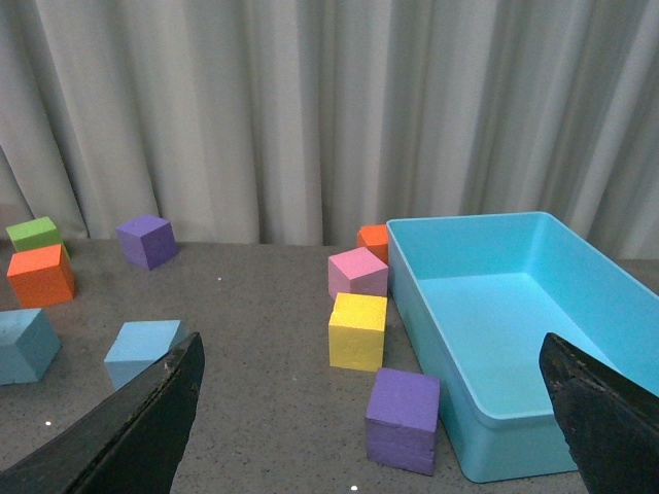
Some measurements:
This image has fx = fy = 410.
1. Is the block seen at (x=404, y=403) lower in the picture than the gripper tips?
Yes
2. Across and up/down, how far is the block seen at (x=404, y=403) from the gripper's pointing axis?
Right 5.5 centimeters and down 21.7 centimeters
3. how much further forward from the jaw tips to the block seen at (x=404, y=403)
16.1 centimeters
